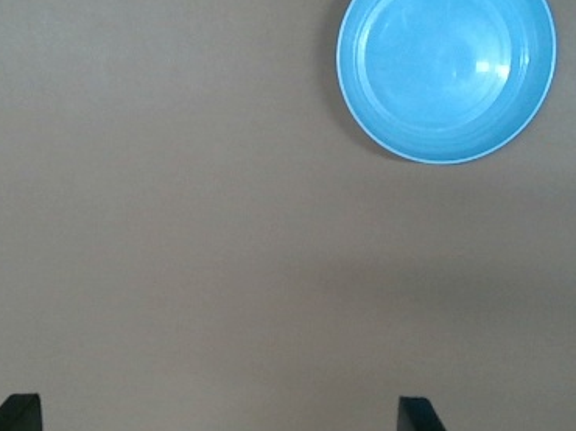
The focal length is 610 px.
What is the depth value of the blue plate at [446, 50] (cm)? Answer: 57.3 centimeters
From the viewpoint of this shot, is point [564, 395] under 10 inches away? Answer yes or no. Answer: no
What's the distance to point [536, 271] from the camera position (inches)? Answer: 24.5 inches
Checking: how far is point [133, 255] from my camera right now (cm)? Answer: 61.1 centimeters
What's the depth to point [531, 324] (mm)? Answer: 631 millimeters
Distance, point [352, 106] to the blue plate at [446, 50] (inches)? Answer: 4.1 inches
